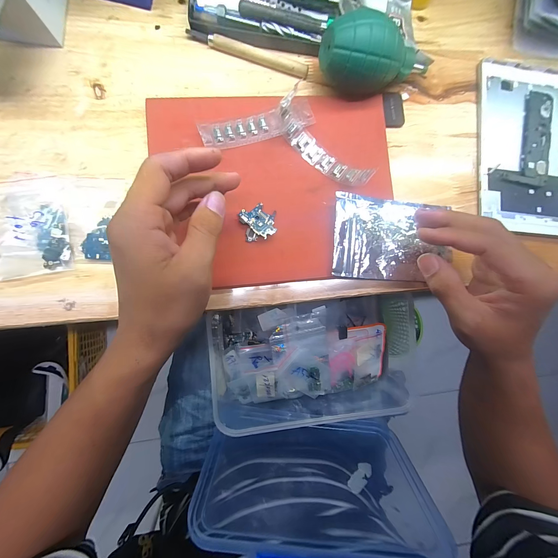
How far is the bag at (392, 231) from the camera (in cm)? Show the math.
Edges: (332, 252), (451, 252)
Real span parallel to the image plane ≈ 12.3 cm
Span in pixels = 451 - 332 = 119 px
Focal length ≈ 240 px
Depth = focal length · real span / span in pixels = 240 · 12.3 / 119 = 24.8 cm
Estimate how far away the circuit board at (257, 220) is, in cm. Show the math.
Edges: (241, 224), (275, 212)
Real span parallel to the image plane ≈ 3.6 cm
Span in pixels = √((275 - 241)² + (224 - 212)²) = 36 px
Depth = focal length · real span / span in pixels = 240 · 3.6 / 36 = 24.0 cm
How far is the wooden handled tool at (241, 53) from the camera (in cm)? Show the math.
Edges: (185, 31), (308, 73)
Real span parallel to the image plane ≈ 13.7 cm
Span in pixels = √((308 - 185)² + (73 - 31)²) = 130 px
Depth = focal length · real span / span in pixels = 240 · 13.7 / 130 = 25.3 cm
